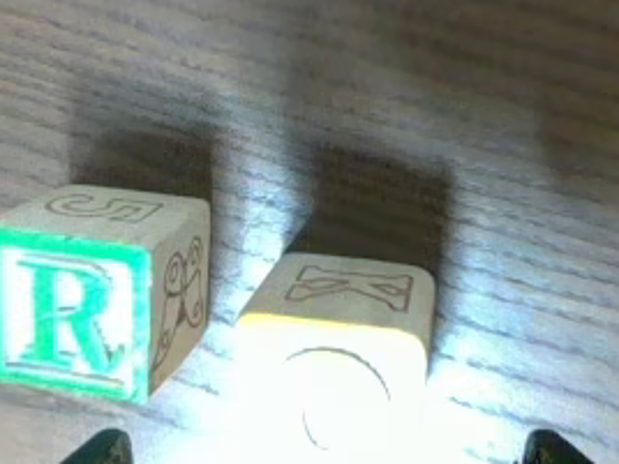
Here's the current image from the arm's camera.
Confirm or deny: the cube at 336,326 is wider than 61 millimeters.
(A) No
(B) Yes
A
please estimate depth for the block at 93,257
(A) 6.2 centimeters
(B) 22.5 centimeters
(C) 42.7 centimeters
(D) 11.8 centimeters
D
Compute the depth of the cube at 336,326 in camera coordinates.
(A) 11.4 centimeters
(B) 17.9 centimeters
A
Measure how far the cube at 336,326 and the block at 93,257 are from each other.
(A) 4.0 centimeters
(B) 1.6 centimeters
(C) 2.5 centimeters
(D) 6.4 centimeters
A
